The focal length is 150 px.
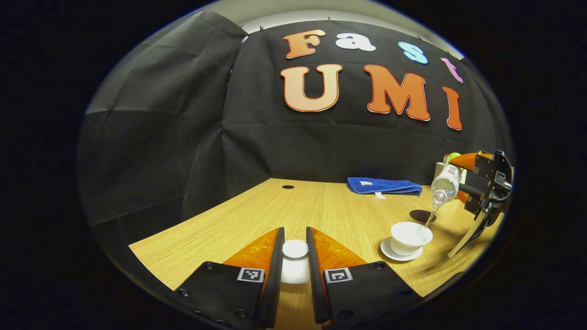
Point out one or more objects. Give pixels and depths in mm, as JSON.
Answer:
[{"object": "white teacup lid", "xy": [295, 250], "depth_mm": 102}, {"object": "folded blue towel", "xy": [384, 186], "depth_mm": 592}]

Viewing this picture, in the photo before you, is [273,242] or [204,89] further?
[204,89]

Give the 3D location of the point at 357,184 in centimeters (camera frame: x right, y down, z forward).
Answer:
(30.6, 9.1, 65.5)

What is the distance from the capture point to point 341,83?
1.935 ft

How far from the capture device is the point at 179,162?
446 mm

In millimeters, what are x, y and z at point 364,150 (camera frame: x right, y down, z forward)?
(348, -100, 660)

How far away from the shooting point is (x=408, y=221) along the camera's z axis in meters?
0.306

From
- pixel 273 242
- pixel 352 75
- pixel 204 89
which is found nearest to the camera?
pixel 273 242

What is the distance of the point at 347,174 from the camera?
71.6 centimetres

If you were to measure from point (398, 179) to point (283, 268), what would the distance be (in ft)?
2.580

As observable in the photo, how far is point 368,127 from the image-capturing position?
626 mm

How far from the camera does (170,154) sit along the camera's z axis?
402 mm

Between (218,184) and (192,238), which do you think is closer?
(192,238)

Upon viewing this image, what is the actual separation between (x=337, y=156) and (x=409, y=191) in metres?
0.407

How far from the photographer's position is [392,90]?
0.515 metres

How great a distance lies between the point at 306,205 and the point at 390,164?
50.2 cm

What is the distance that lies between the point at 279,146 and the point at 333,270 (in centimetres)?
70.9

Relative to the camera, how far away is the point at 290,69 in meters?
0.620
